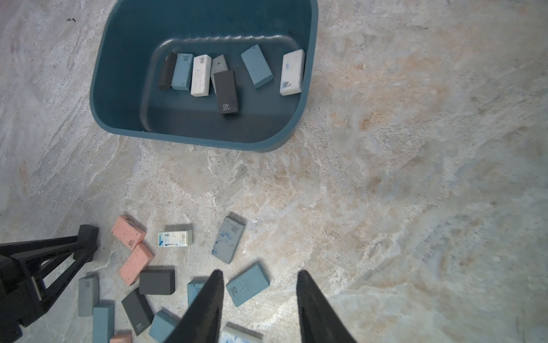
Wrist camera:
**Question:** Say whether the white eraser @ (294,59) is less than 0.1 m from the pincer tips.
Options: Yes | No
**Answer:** No

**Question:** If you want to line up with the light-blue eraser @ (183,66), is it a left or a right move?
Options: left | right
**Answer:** left

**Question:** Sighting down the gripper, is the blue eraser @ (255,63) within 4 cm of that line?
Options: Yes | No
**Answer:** No

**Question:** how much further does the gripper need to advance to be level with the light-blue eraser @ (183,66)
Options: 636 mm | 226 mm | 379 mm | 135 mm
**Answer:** 226 mm

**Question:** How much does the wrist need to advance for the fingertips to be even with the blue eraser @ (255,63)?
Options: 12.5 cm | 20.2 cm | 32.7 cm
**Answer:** 20.2 cm

